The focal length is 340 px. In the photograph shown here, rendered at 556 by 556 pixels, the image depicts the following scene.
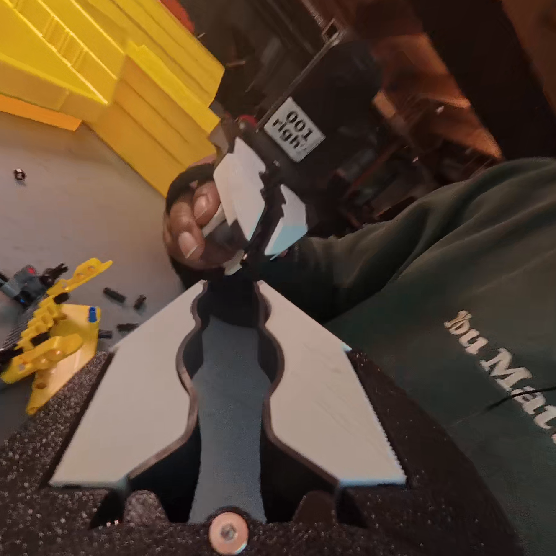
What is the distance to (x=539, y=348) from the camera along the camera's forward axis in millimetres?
232

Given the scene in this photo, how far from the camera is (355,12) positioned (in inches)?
213.55

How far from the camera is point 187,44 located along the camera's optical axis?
67.6 centimetres

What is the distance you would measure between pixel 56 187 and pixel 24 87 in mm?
90

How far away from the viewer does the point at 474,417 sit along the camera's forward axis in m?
0.226

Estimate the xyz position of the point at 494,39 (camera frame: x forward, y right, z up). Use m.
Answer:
(3.863, 2.022, 2.236)

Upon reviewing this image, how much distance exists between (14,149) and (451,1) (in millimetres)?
4535

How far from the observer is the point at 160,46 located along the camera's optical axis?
0.667 metres

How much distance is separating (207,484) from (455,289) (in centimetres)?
25.2

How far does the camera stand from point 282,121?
274mm

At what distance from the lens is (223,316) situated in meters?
0.325

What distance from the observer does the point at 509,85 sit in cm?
405.3

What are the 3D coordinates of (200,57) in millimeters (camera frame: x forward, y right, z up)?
(690, -157, 414)

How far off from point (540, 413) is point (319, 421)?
202 mm

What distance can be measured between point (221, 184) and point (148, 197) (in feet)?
0.900

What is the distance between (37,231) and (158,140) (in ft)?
0.796

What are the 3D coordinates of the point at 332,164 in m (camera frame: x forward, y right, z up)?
(0.296, 0.041, 0.089)

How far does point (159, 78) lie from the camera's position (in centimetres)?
59.5
